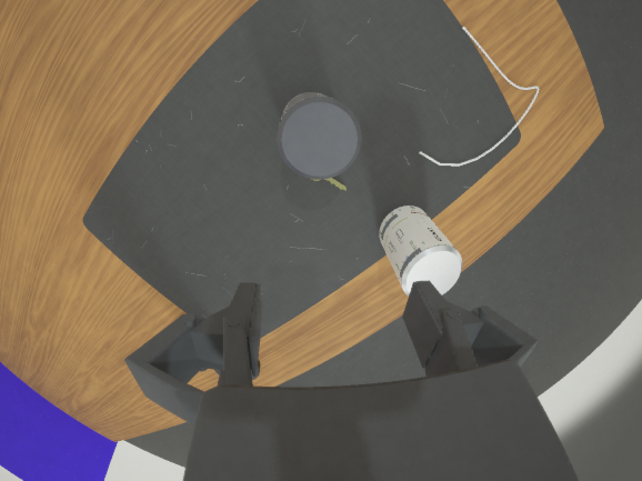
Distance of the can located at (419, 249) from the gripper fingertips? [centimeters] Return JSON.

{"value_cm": 20.4}

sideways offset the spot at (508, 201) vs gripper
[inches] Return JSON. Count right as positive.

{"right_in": 12.4}

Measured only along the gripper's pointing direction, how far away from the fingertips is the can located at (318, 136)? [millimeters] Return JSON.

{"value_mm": 132}

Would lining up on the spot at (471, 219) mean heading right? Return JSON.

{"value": true}

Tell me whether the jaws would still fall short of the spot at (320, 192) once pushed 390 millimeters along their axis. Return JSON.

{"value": false}

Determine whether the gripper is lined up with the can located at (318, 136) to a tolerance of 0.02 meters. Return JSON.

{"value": false}

